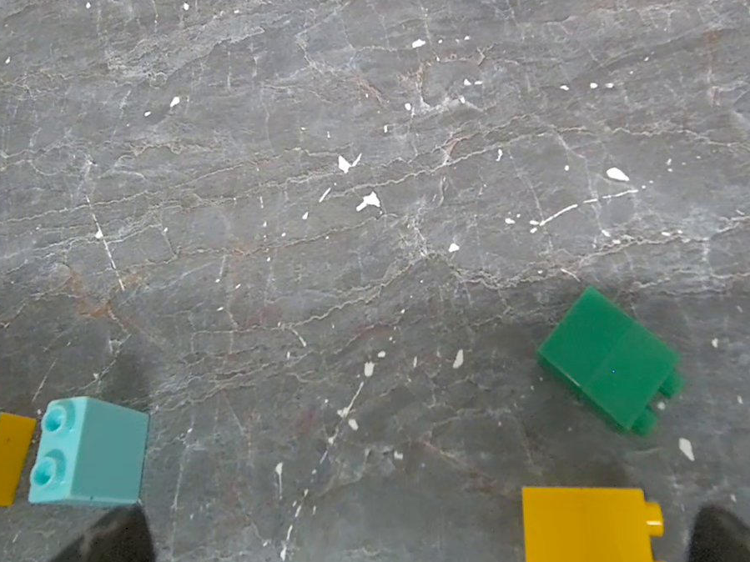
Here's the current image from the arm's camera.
The horizontal direction the dark green brick at (608,357) must move in the image to reach the light blue brick at (91,449) is left.
The vertical direction in the picture that takes the dark green brick at (608,357) to the yellow square brick at (591,549) is down.
The yellow square brick at (591,549) is the target; the vertical direction the light blue brick at (91,449) needs to travel in the image is down.
Carrying the light blue brick at (91,449) to the yellow square brick at (591,549) means a horizontal move to the right in the frame.
